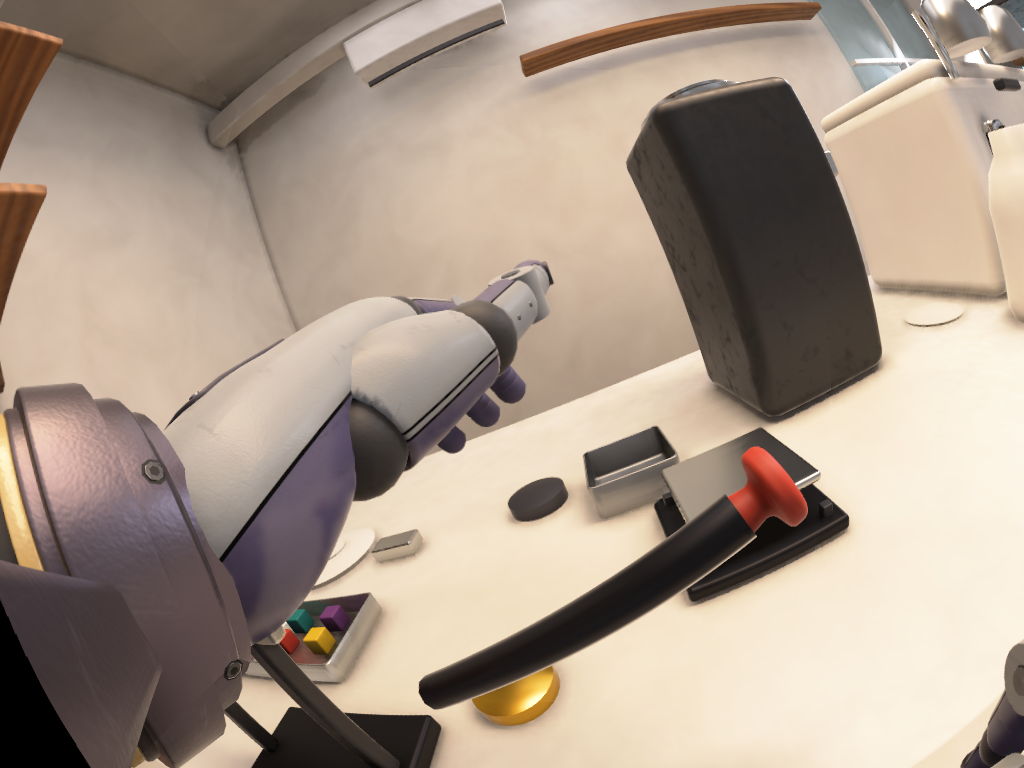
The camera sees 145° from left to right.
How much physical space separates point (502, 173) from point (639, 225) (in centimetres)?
74.2

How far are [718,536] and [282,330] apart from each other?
2411 mm

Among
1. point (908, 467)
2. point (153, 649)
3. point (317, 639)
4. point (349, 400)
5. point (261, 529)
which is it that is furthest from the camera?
point (317, 639)

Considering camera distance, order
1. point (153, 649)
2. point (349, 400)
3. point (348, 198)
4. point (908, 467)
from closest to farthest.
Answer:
point (153, 649)
point (349, 400)
point (908, 467)
point (348, 198)

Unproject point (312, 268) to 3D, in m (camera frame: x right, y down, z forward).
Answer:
(-1.157, -0.670, 2.094)

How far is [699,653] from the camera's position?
258mm

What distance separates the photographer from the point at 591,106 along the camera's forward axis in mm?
1741

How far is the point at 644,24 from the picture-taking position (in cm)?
137.8

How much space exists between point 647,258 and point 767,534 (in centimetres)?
180.1

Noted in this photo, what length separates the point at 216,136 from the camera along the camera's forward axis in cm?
167.4

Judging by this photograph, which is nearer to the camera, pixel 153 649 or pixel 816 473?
pixel 153 649

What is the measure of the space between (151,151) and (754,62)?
3.34 meters

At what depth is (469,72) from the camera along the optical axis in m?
1.76

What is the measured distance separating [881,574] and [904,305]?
0.83m

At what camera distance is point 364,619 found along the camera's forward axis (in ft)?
1.50

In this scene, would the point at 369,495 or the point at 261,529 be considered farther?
the point at 369,495

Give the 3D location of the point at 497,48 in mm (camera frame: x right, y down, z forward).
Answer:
(-80, -1855, 1706)

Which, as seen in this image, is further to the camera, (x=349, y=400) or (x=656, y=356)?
(x=656, y=356)

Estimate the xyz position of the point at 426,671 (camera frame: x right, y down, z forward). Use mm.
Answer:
(-93, 313, 358)

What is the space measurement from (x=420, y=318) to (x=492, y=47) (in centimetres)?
245.0

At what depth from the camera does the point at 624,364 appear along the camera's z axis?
2022 millimetres

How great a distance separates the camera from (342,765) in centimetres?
21.9

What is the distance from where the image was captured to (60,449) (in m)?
0.03
